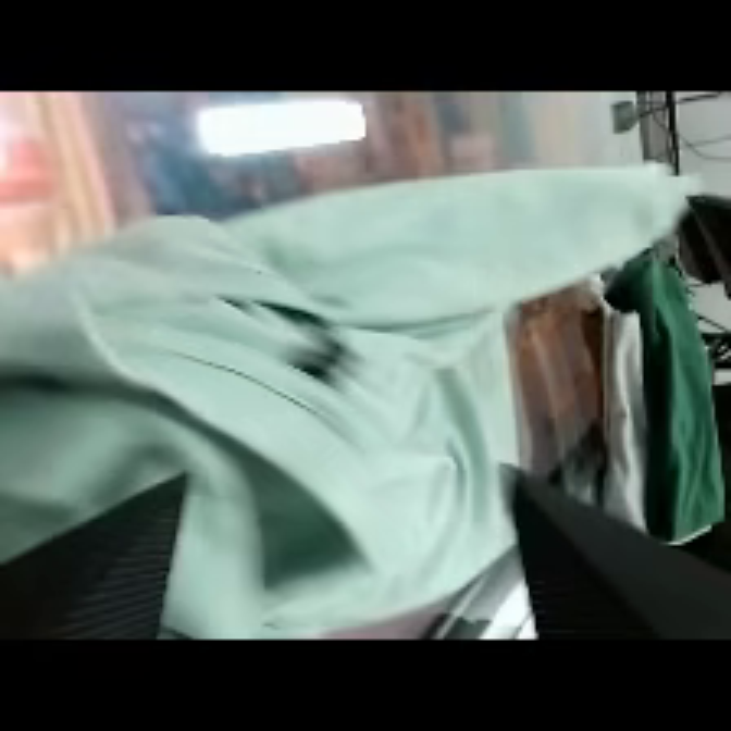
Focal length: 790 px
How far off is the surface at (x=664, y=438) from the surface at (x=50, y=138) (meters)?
0.743 m
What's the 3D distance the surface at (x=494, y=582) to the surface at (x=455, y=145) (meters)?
0.361 m
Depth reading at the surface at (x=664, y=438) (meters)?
0.860 m
